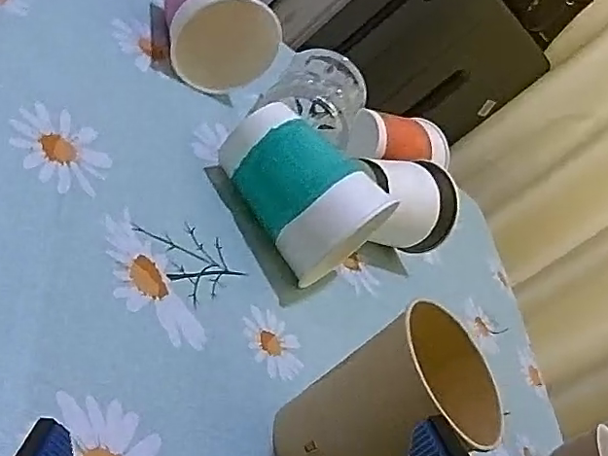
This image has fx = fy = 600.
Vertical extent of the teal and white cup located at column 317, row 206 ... 2.6 inches
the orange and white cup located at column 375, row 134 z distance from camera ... 18.3 inches
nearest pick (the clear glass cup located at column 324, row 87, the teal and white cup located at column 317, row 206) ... the teal and white cup
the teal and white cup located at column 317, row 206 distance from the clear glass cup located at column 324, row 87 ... 4.6 inches
